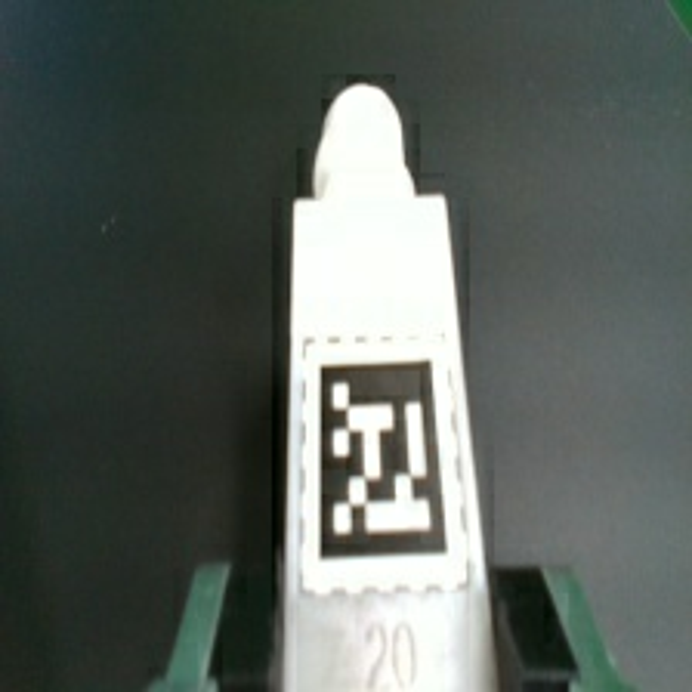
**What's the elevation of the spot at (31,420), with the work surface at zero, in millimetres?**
About 0 millimeters.

